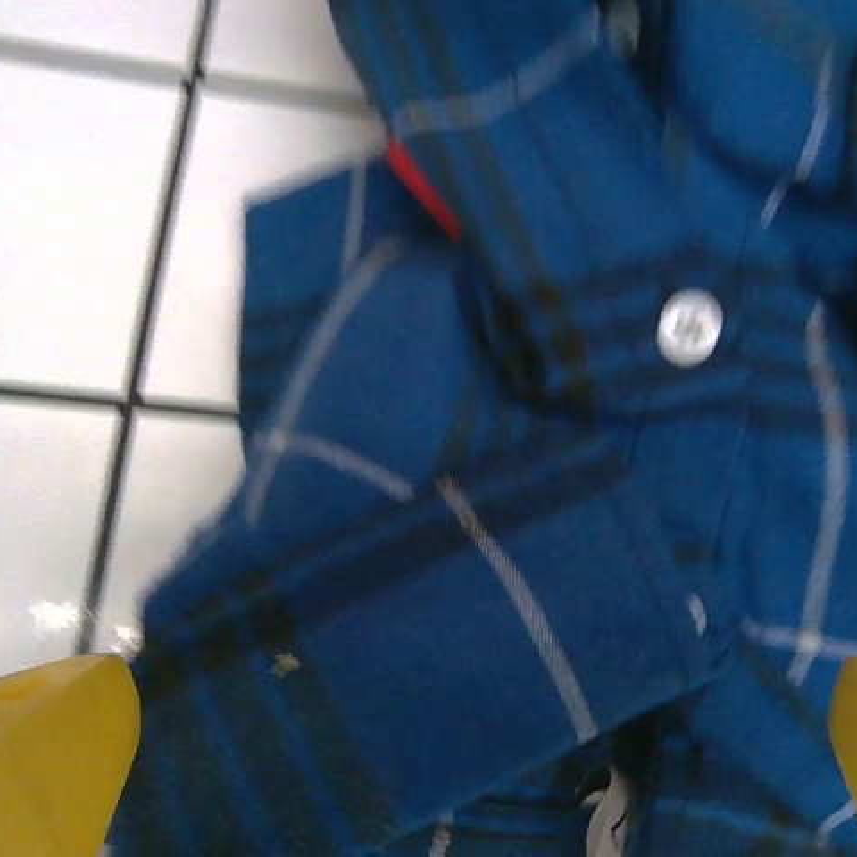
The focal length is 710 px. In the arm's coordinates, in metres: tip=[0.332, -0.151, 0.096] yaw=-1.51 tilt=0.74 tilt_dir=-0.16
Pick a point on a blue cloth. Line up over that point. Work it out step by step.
Blue cloth: pixel (754, 536)
Spot straight below the gripper: (411, 657)
Error right in the image: about 0.070 m
Error up in the image: about 0.026 m
Image right, in the arm's axes = (cos(yaw), sin(yaw)) = (cos(-1.51), sin(-1.51)) = (0.061, -0.998)
Image up, in the arm's axes = (-sin(yaw), cos(yaw)) = (0.998, 0.061)
Move = error right * image right + error up * image up = 0.070 * (0.061, -0.998) + 0.026 * (0.998, 0.061) = (0.030, -0.068) m
New position = tip + move = (0.332, -0.151) + (0.030, -0.068) = (0.362, -0.219) m
Length of the move = sqrt(0.030^2 + (-0.068)^2) = 0.074 m
Lined up before moving (within 0.02 m)? 0.074 >= 0.02, so no
